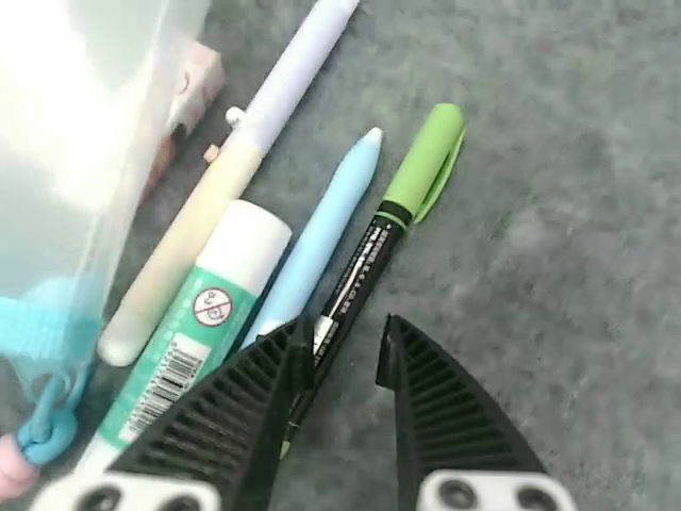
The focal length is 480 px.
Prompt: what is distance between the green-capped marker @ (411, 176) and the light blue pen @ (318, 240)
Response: 3.6 centimeters.

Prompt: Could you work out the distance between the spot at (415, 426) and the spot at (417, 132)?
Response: 10.3 centimeters.

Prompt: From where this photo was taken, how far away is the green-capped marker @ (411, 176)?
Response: 15.0 centimeters.

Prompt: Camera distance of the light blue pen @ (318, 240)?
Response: 14.1 centimeters.

